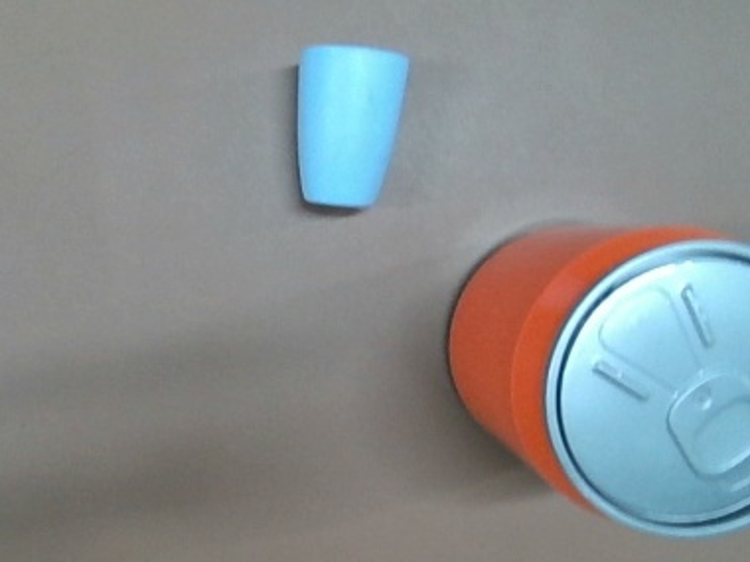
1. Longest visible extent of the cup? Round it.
Around 12 centimetres
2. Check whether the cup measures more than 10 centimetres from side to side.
No
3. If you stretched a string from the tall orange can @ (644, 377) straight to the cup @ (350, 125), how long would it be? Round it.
Around 26 centimetres
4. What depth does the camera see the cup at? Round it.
Around 55 centimetres
